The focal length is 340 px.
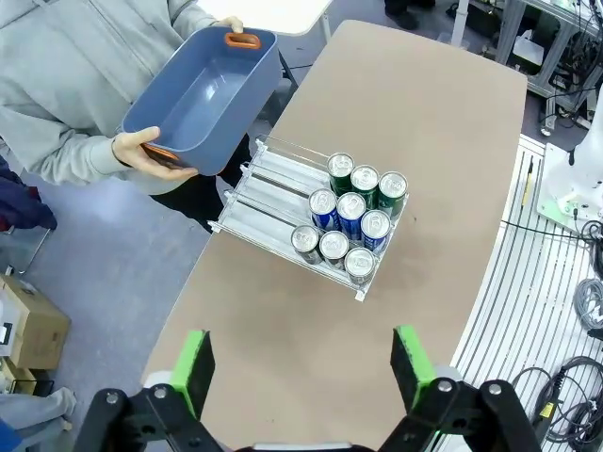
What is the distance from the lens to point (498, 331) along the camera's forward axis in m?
0.716

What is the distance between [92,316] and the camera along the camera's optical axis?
1.735m

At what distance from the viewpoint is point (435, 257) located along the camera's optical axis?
0.674 meters

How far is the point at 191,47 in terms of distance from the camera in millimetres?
575

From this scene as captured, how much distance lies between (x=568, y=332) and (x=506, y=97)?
25.86 inches

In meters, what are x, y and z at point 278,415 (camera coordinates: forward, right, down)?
(0.626, -0.051, 0.388)

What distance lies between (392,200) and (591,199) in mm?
626

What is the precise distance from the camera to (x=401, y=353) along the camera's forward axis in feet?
0.405

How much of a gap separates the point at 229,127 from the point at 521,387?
34.47 inches

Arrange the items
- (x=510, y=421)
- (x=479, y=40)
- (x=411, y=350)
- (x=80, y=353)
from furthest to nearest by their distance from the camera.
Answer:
(x=479, y=40)
(x=80, y=353)
(x=411, y=350)
(x=510, y=421)

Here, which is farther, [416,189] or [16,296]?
[16,296]

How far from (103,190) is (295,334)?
1951 millimetres

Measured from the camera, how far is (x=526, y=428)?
6.8 cm

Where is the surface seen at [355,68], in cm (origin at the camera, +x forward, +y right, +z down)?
(85.7, 14.5, -44.0)

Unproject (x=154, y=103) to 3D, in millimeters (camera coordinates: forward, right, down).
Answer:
(556, -275, -231)

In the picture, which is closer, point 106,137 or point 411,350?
point 411,350

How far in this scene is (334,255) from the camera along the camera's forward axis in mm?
583

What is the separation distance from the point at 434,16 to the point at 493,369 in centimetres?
240.3

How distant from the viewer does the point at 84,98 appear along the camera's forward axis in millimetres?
494

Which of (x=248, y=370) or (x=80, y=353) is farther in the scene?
(x=80, y=353)

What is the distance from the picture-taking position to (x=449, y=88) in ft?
2.601

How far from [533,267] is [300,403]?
67.4 cm

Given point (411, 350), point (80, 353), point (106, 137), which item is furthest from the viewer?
point (80, 353)
